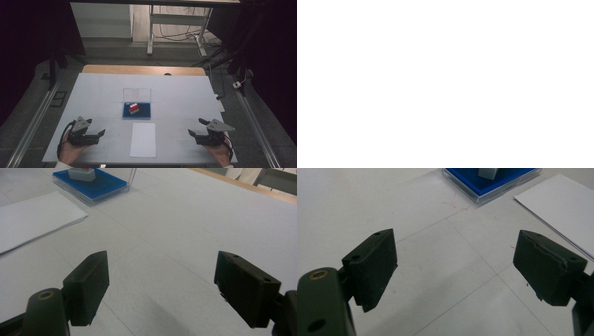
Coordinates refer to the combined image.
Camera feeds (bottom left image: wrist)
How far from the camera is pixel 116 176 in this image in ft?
1.159

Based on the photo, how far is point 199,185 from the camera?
34.4cm

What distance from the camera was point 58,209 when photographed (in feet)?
0.794

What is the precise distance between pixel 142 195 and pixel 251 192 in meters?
0.259

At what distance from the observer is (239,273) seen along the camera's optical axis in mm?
75

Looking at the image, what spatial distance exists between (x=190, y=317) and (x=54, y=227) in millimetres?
205

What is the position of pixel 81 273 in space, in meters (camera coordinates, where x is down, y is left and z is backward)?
(0.010, 0.031, -0.070)

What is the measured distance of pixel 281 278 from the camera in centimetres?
18.4

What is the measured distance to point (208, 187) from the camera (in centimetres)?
34.0

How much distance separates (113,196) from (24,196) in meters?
0.155

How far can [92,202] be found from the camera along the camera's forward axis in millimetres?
253

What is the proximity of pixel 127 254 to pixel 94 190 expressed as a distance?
0.156m

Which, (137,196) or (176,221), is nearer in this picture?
(176,221)

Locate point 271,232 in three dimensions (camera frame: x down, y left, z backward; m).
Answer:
(-0.033, -0.204, -0.250)

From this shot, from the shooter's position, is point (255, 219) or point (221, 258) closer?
point (221, 258)

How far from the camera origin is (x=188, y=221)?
0.247 meters

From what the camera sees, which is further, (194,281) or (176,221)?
(176,221)
